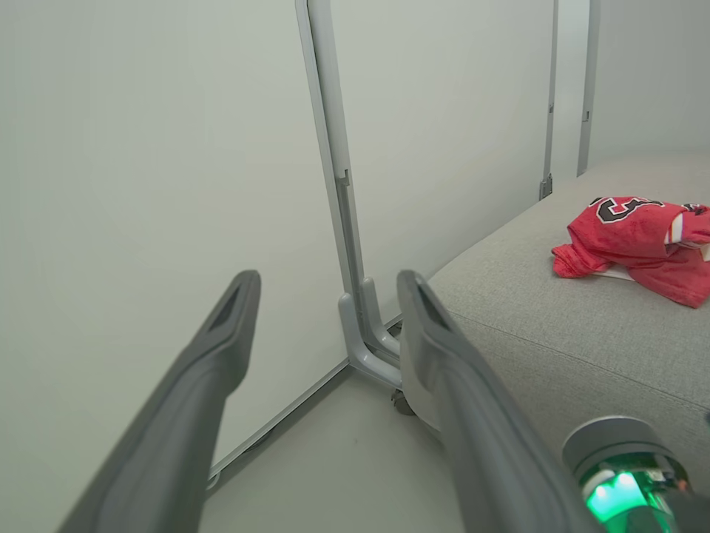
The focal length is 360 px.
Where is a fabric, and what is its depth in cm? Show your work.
Pixel: (634, 232)
Endpoints: (646, 287), (666, 203)
Size in the image = sqrt((666 - 646)^2 + (287 - 203)^2) = 86 px
Physical size ≈ 10.3 cm
Depth = focal length * physical size / size in the image = 360 * 10.3 / 86 = 43.1 cm
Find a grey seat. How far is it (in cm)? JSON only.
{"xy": [597, 350], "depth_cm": 39.1}
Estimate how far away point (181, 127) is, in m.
0.51
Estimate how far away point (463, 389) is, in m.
0.06
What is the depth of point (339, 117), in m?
0.70
